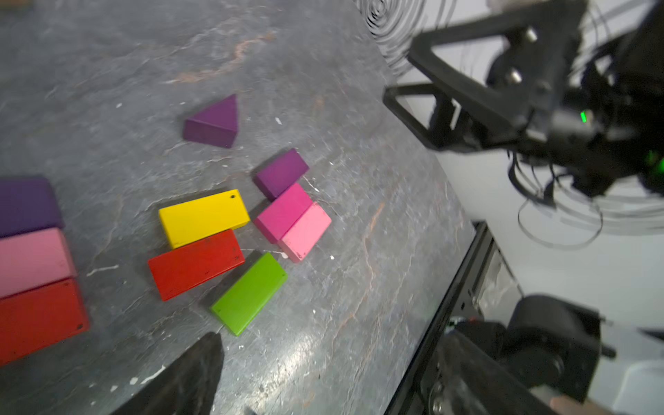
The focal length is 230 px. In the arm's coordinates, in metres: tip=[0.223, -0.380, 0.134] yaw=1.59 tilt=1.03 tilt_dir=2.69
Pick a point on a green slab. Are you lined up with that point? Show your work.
Green slab: at (243, 301)
Going straight down, the gripper lands at: (239, 329)
Error right in the image ≈ 0.000 m
Error up in the image ≈ 0.020 m
Image right, in the arm's axes = (cos(yaw), sin(yaw)) = (cos(1.59), sin(1.59)) = (-0.019, 1.000)
Image up, in the arm's axes = (-sin(yaw), cos(yaw)) = (-1.000, -0.019)
Move = error right × image right + error up × image up = 0.000 × (-0.019, 1.000) + 0.020 × (-1.000, -0.019) = (-0.020, 0.000) m
New position = tip + move = (0.223, -0.380) + (-0.020, 0.000) = (0.203, -0.380) m
Distance to move = √((-0.020)² + 0.000²) = 0.02000 m
Lined up (within 0.02 m)? 0.02000 ≥ 0.02, so no
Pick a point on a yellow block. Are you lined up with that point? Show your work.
Yellow block: at (194, 219)
Going straight down, the gripper lands at: (239, 329)
Error right in the image ≈ -0.046 m
Error up in the image ≈ 0.075 m
Image right, in the arm's axes = (cos(yaw), sin(yaw)) = (cos(1.59), sin(1.59)) = (-0.019, 1.000)
Image up, in the arm's axes = (-sin(yaw), cos(yaw)) = (-1.000, -0.019)
Move = error right × image right + error up × image up = -0.046 × (-0.019, 1.000) + 0.075 × (-1.000, -0.019) = (-0.074, -0.047) m
New position = tip + move = (0.223, -0.380) + (-0.074, -0.047) = (0.149, -0.427) m
Distance to move = √((-0.074)² + (-0.047)²) = 0.088 m
Lined up (within 0.02 m)? 0.088 ≥ 0.02, so no
